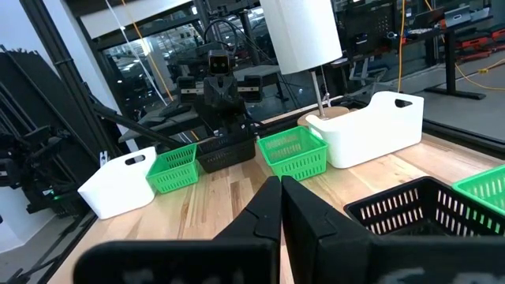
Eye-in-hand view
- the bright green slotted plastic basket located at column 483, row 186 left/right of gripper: Right
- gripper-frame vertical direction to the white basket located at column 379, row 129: Down
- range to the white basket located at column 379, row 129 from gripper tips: 15.9 inches
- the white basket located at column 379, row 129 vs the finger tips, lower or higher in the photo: Higher
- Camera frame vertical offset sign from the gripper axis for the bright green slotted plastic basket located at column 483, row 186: Down
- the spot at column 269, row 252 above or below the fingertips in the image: Below
